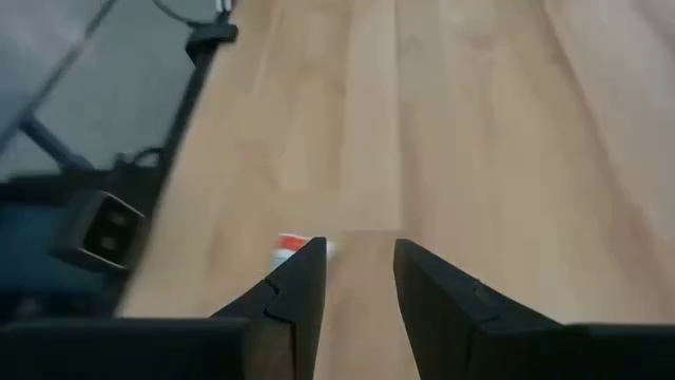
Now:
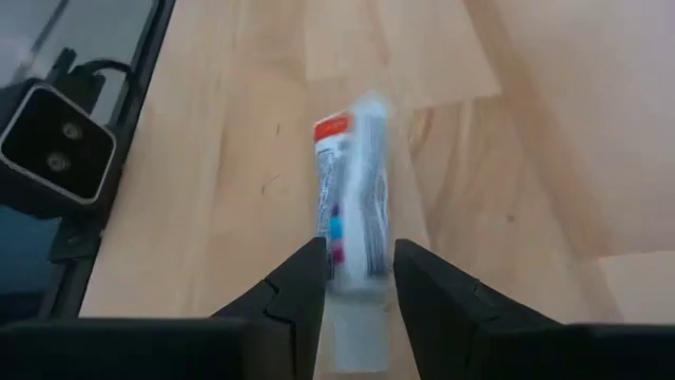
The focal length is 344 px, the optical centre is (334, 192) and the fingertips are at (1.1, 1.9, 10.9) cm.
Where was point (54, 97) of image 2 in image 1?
[112, 200]
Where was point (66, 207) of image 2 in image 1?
[108, 269]
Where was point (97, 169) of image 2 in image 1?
[130, 236]
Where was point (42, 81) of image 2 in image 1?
[106, 191]
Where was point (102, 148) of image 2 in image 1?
[136, 226]
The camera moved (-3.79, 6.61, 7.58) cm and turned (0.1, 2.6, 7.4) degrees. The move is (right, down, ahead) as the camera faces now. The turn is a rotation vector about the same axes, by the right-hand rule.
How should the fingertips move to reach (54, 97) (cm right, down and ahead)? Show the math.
Same point in image 1: (112, 200)
Lens distortion: small
With the camera's turn undone = (112, 200) rotated by (-0.1, -2.6, -7.4) degrees = (92, 231)
Parallax in y = 231 - 97 = 134 px
Pixels from centre = 231 - 192 = 39 px
Depth = (focal length * move down - pixels from centre * move ahead) / parallax = (344 * 6.61 - 39 * 7.58) / 134 = (2273.84 - 295.62) / 134 = 1978.22 / 134 = 14.8 cm
Right of the camera = (x - centre x) * depth / focal length = (54 - 334) * 14.8 / 344 = -12.0 cm
Down from the camera = (y - centre y) * depth / focal length = (97 - 192) * 14.8 / 344 = -4.1 cm
Offset = (right, down, depth) - fingertips = (-12.0, -4.1, 14.8) - (1.1, 1.9, 10.9) = (-13.1, -6.0, 3.9) cm
Would the fingertips close on that exact spot? no
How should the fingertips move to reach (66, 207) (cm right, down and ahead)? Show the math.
Same point in image 1: (108, 269)
Lens distortion: small
With the camera's turn undone = (108, 269) rotated by (-0.1, -2.6, -7.4) degrees = (97, 302)
Parallax in y = 302 - 207 = 95 px
Pixels from centre = 302 - 192 = 110 px
Depth = (focal length * move down - pixels from centre * move ahead) / parallax = (344 * 6.61 - 110 * 7.58) / 95 = (2273.84 - 833.8) / 95 = 1440.04 / 95 = 15.2 cm
Right of the camera ~ -12.0 cm
Down from the camera ~ 0.7 cm
Offset = (right, down, depth) - fingertips = (-12.0, 0.7, 15.2) - (1.1, 1.9, 10.9) = (-13.1, -1.2, 4.3) cm
Would the fingertips close on that exact spot? no
